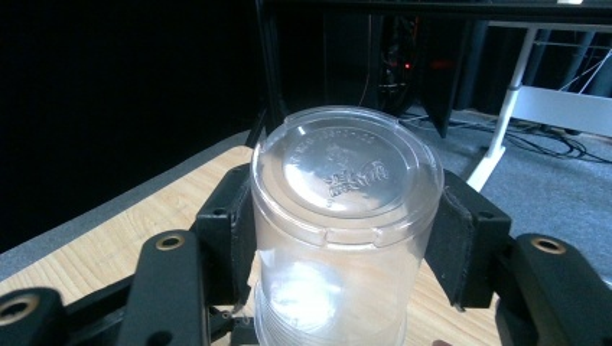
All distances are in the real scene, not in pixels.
[request] Measure pixel x=306, y=162 to pixel x=478, y=29, straight line.
[reply] approximately 2.07 m
[request] Is pixel x=593, y=165 in excess of 1.1 m from the lens? Write 1 for yes and 0 for no.
[reply] 1
[request] quick check: pixel x=306, y=162 or pixel x=478, y=29 closer to cam?
[reply] pixel x=306, y=162
[request] Next, the distance between pixel x=521, y=206 and pixel x=593, y=165.
[reply] approximately 0.55 m
[request] Please tell me the depth of pixel x=329, y=80 as seen from the camera.
[reply] approximately 1.52 m
